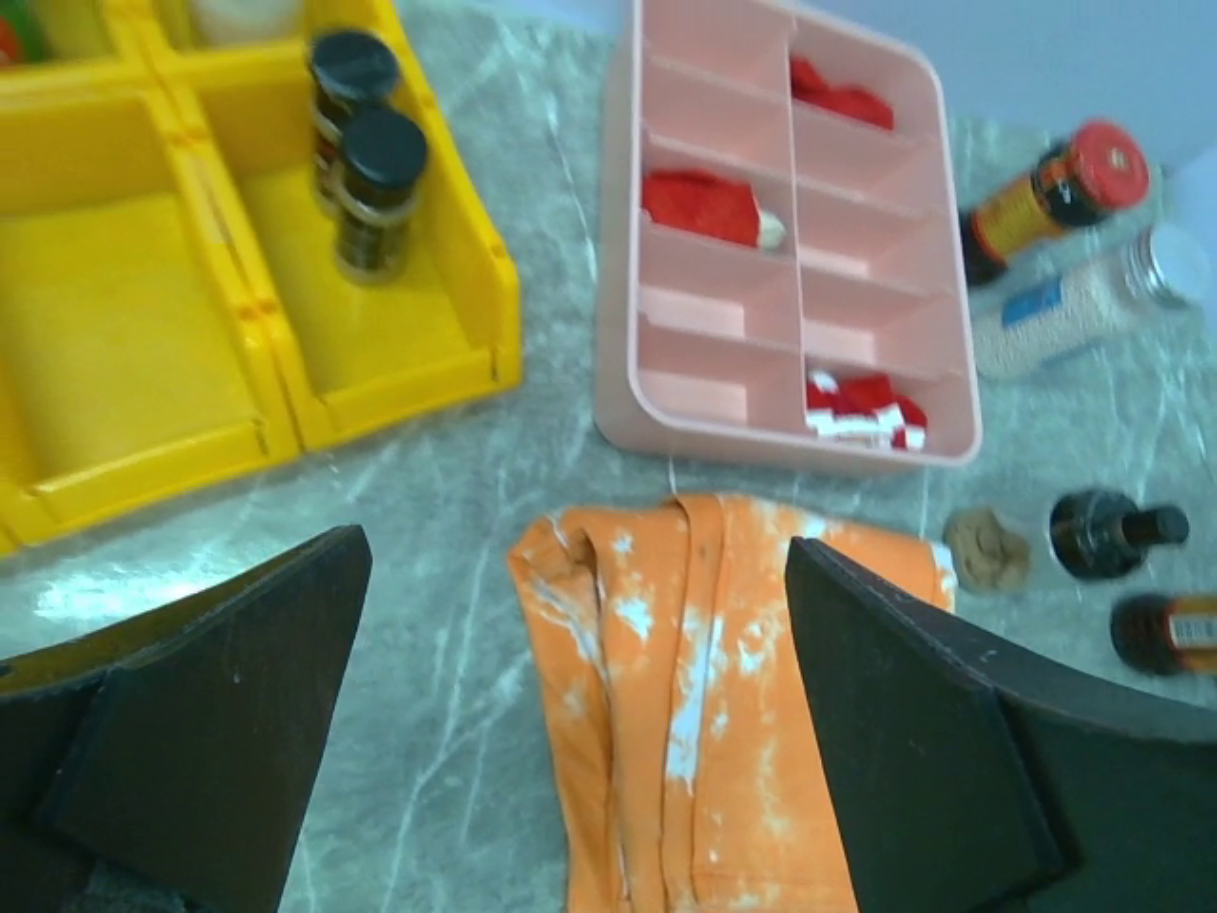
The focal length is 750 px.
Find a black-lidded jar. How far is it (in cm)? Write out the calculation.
Location: (383, 162)
Opposite edges: (334, 190), (414, 201)
Span in the image = √((414 − 334)² + (201 − 190)²) = 81 px
Actual span ≈ 3.8 cm
Depth = focal length × actual span ÷ span in the image = 750 × 3.8 ÷ 81 = 35.2 cm
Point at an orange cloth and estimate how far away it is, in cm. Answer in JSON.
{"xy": [681, 737], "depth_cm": 38.9}
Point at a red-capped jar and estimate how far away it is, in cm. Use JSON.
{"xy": [1092, 175], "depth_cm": 48.2}
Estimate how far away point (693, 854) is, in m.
0.38
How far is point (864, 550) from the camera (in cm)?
44.8
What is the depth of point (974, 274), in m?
0.58
